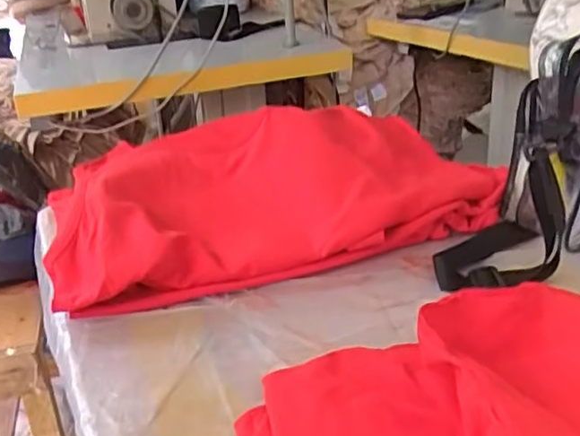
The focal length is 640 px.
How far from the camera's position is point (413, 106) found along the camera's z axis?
4.923ft

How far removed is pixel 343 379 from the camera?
45.8cm

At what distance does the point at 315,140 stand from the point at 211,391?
0.337 meters

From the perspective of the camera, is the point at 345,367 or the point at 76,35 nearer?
the point at 345,367

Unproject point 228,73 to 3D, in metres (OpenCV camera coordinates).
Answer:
(-0.093, -0.217, 0.943)

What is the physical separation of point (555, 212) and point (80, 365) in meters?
0.464

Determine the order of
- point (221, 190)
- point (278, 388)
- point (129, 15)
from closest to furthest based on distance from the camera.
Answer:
point (278, 388), point (221, 190), point (129, 15)

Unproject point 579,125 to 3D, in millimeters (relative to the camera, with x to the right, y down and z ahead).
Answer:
(266, -85, 593)

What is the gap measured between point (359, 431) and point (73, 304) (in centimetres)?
28.0

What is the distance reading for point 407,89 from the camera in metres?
1.439

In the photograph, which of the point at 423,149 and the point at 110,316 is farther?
the point at 423,149

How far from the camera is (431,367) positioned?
377 mm

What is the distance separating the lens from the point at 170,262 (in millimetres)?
602

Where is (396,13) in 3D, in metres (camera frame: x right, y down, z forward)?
(0.225, -0.432, 1.344)

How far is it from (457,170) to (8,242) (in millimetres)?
646

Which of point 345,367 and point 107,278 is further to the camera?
point 107,278

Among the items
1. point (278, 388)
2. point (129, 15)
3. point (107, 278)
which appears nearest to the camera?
point (278, 388)

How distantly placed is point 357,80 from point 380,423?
1099 mm

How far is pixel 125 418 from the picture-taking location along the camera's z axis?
45.3 centimetres

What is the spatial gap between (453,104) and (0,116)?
3.386 ft

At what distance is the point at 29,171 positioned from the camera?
995 mm

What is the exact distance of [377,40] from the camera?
134.0 cm

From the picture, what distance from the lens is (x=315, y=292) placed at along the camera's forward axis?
613 mm
